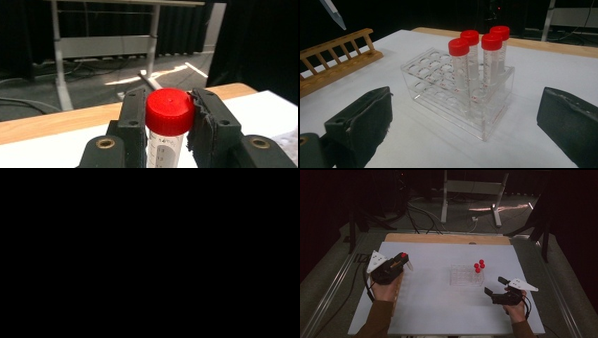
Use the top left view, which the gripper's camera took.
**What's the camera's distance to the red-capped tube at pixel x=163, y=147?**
4.0 inches

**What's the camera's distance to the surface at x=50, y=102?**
62.5 inches

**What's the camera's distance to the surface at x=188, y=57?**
105.3 inches

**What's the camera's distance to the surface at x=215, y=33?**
113.1 inches

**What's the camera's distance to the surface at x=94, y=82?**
74.8 inches

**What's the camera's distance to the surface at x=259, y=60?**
53.6 inches

